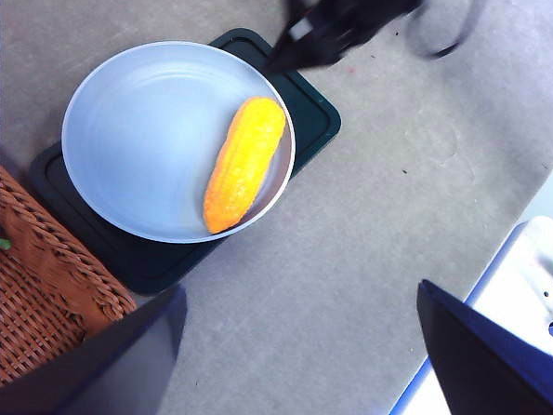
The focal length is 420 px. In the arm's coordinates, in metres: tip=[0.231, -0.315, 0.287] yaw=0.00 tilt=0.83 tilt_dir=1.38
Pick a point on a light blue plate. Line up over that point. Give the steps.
Light blue plate: pixel (147, 135)
Going straight down, the gripper lands at: (243, 362)
Offset right in the picture ≈ -0.102 m
Offset up in the picture ≈ 0.197 m
Picture right, in the arm's axes = (cos(yaw), sin(yaw)) = (cos(0.00), sin(0.00)) = (1.000, 0.000)
Picture up, in the arm's axes = (-sin(yaw), cos(yaw)) = (0.000, 1.000)
Move = offset right × picture right + offset up × picture up = -0.102 × (1.000, 0.000) + 0.197 × (0.000, 1.000) = (-0.102, 0.197) m
Goal = tip + move = (0.231, -0.315) + (-0.102, 0.197) = (0.129, -0.118) m
Distance to move = √((-0.102)² + 0.197²) = 0.222 m
Already lined up (within 0.02 m)? 0.222 ≥ 0.02, so no
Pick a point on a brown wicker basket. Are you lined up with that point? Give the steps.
Brown wicker basket: pixel (37, 294)
Going straight down, the gripper lands at: (243, 362)
Offset right in the picture ≈ -0.163 m
Offset up in the picture ≈ 0.047 m
Picture right, in the arm's axes = (cos(yaw), sin(yaw)) = (cos(0.00), sin(0.00)) = (1.000, 0.000)
Picture up, in the arm's axes = (-sin(yaw), cos(yaw)) = (0.000, 1.000)
Move = offset right × picture right + offset up × picture up = -0.163 × (1.000, 0.000) + 0.047 × (0.000, 1.000) = (-0.163, 0.047) m
Goal = tip + move = (0.231, -0.315) + (-0.163, 0.047) = (0.068, -0.268) m
Distance to move = √((-0.163)² + 0.047²) = 0.170 m
Lined up (within 0.02 m)? 0.170 ≥ 0.02, so no
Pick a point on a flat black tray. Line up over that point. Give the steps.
Flat black tray: pixel (315, 107)
Going straight down, the gripper lands at: (243, 362)
Offset right in the picture ≈ 0.063 m
Offset up in the picture ≈ 0.256 m
Picture right, in the arm's axes = (cos(yaw), sin(yaw)) = (cos(0.00), sin(0.00)) = (1.000, 0.000)
Picture up, in the arm's axes = (-sin(yaw), cos(yaw)) = (0.000, 1.000)
Move = offset right × picture right + offset up × picture up = 0.063 × (1.000, 0.000) + 0.256 × (0.000, 1.000) = (0.063, 0.256) m
Goal = tip + move = (0.231, -0.315) + (0.063, 0.256) = (0.294, -0.059) m
Distance to move = √(0.063² + 0.256²) = 0.264 m
Already lined up (within 0.02 m)? 0.264 ≥ 0.02, so no
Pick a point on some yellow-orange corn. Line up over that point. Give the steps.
Yellow-orange corn: pixel (243, 161)
Going straight down, the gripper lands at: (243, 362)
Offset right in the picture ≈ -0.012 m
Offset up in the picture ≈ 0.154 m
Picture right, in the arm's axes = (cos(yaw), sin(yaw)) = (cos(0.00), sin(0.00)) = (1.000, 0.000)
Picture up, in the arm's axes = (-sin(yaw), cos(yaw)) = (0.000, 1.000)
Move = offset right × picture right + offset up × picture up = -0.012 × (1.000, 0.000) + 0.154 × (0.000, 1.000) = (-0.012, 0.154) m
Goal = tip + move = (0.231, -0.315) + (-0.012, 0.154) = (0.219, -0.161) m
Distance to move = √((-0.012)² + 0.154²) = 0.154 m
Already lined up (within 0.02 m)? 0.154 ≥ 0.02, so no
